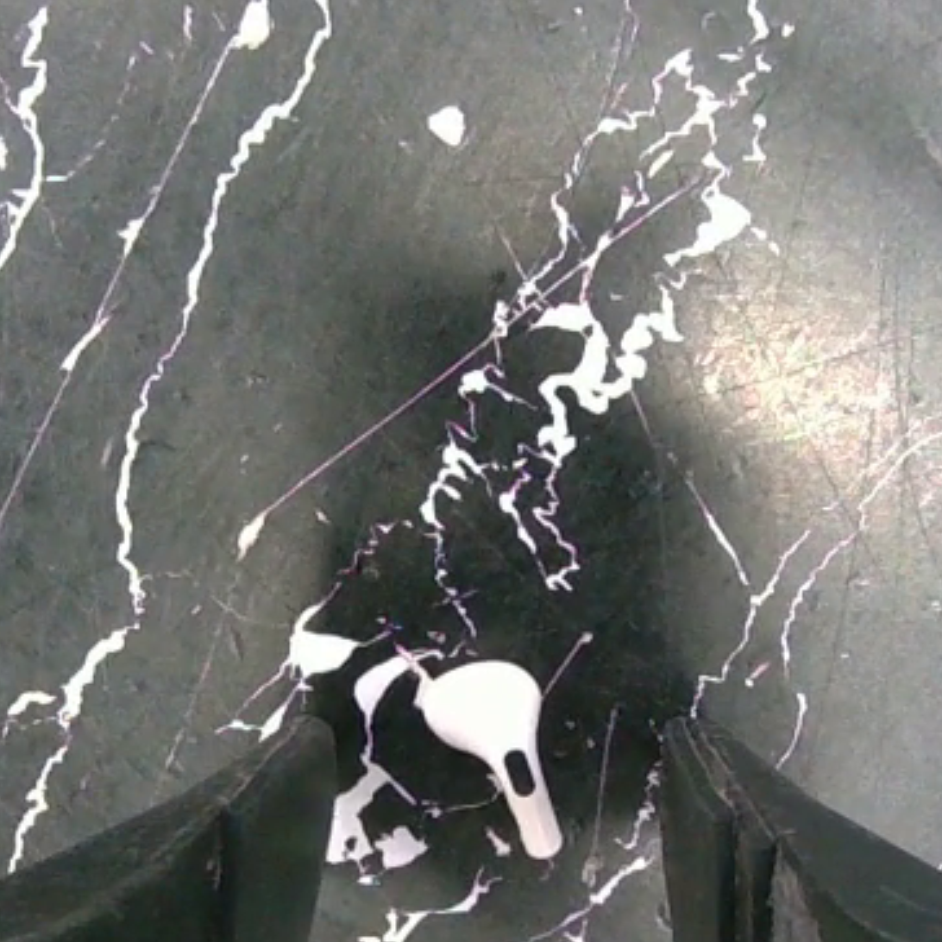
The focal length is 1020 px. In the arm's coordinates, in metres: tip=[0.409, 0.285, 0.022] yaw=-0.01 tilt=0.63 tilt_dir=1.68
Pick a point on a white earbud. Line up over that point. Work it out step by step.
White earbud: pixel (482, 707)
Going straight down, the gripper lands at: (497, 725)
Offset right in the image ≈ -0.003 m
Offset up in the image ≈ 0.003 m
Image right, in the arm's axes = (cos(yaw), sin(yaw)) = (cos(-0.01), sin(-0.01)) = (1.000, -0.010)
Image up, in the arm's axes = (-sin(yaw), cos(yaw)) = (0.010, 1.000)
Move = offset right × image right + offset up × image up = -0.003 × (1.000, -0.010) + 0.003 × (0.010, 1.000) = (-0.003, 0.003) m
New position = tip + move = (0.409, 0.285) + (-0.003, 0.003) = (0.406, 0.288) m
Distance to move = √((-0.003)² + 0.003²) = 0.004 m
Lined up to begin with (within 0.02 m)? 0.004 < 0.02, so yes
